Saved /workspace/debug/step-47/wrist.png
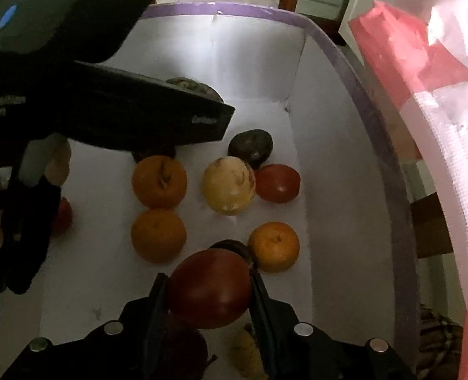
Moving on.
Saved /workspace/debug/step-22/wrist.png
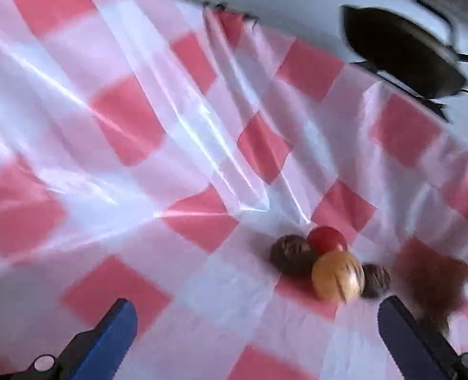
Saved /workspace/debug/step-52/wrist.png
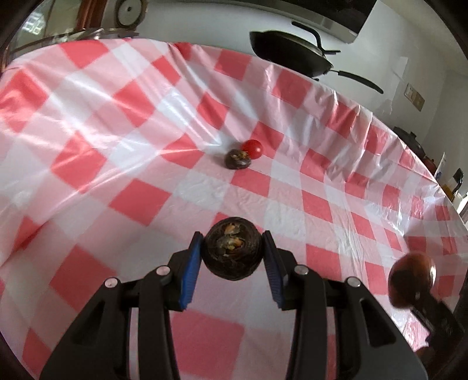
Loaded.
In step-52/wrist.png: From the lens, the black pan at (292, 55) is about 0.402m away.
